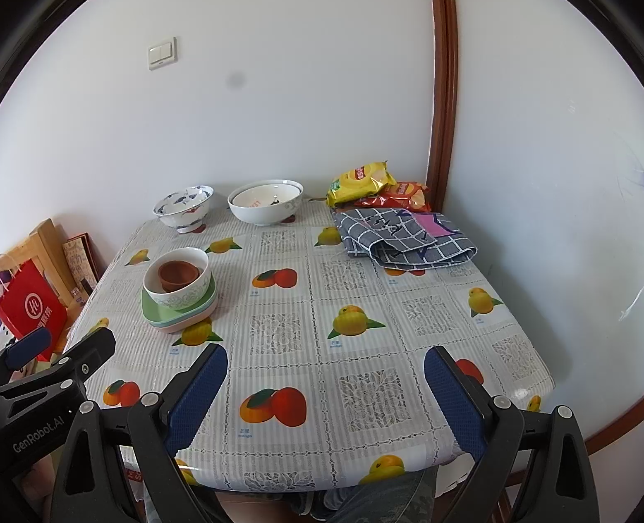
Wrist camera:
Question: closer one? point [346, 313] / point [242, 427]
Reply in plain English.
Answer: Point [242, 427] is closer to the camera.

Question: How far back from point [369, 454] is point [409, 217] along the optical axis? Reply in plain English.
Answer: 0.327 meters behind.

Question: Distance, point [369, 454] to point [284, 249]? Reply in plain English.
Answer: It comes to 0.416 meters.

Question: Depth check: which is nearer the camera, point [344, 202] or point [284, 249]? Reply in plain English.
Answer: point [284, 249]

Question: Camera distance of point [152, 359]? Reply in plain English.
Answer: It's 0.312 meters away.

